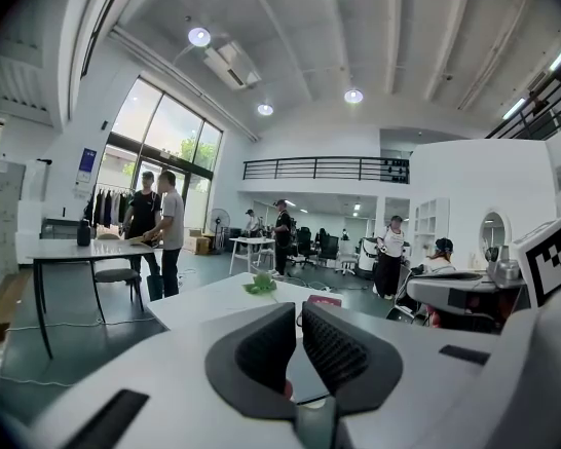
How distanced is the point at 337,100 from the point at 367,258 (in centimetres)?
610.7

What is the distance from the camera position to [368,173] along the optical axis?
466.3 centimetres

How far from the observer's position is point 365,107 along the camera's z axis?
4.643m

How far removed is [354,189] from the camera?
4.701 m

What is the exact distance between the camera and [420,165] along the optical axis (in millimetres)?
3137

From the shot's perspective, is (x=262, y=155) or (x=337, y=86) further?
(x=262, y=155)

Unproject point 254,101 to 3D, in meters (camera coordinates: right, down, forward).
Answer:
(-1.157, -4.964, 5.339)

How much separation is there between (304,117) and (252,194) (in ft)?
13.120

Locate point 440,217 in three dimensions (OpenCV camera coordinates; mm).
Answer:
(2834, -134, 1962)

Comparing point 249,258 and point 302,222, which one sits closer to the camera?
point 249,258

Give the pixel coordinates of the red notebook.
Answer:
[325, 300]

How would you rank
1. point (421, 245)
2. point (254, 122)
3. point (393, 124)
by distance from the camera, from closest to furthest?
1. point (421, 245)
2. point (393, 124)
3. point (254, 122)

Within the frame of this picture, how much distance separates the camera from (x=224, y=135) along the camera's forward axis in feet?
17.888

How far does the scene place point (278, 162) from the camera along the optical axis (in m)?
5.990

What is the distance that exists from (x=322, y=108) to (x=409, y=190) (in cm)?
463.9

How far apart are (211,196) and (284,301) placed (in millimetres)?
5458

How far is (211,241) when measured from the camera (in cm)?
504.9

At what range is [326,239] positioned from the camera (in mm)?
4793
